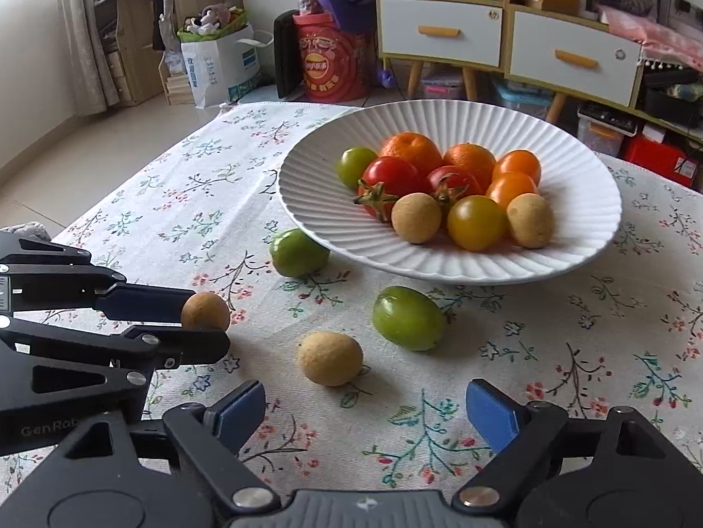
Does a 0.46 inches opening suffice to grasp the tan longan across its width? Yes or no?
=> no
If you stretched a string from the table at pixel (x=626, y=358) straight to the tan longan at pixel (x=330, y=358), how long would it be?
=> 5.9 inches
